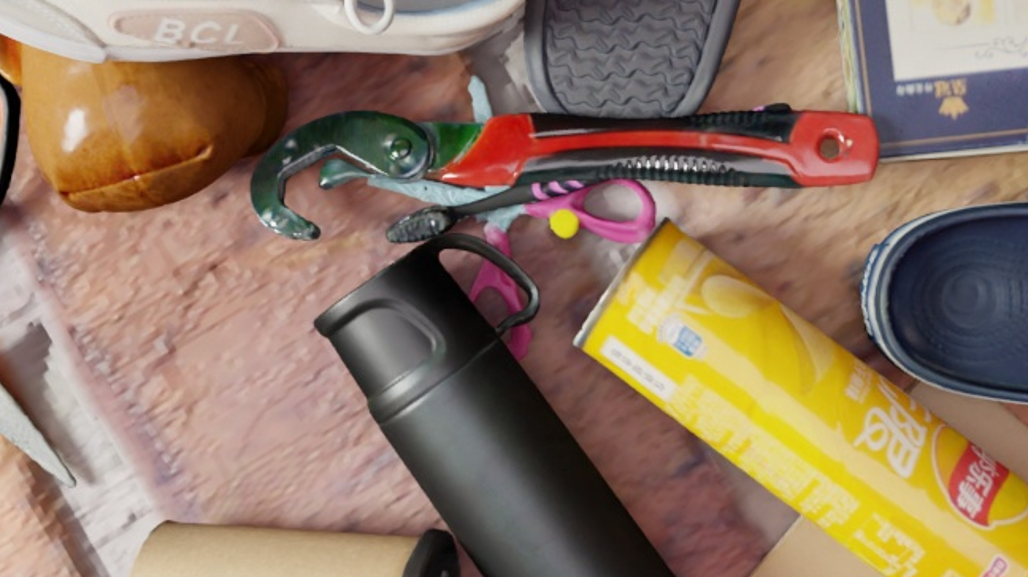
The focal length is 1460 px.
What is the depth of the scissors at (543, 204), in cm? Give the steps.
Edge pixels: (472, 76), (636, 245)
True size across the view ≈ 10.7 cm
Size in the image = √((636 - 472)² + (245 - 76)²) = 235 px
Distance from the camera = focal length × true size / size in the image = 1460 × 10.7 / 235 = 66.5 cm
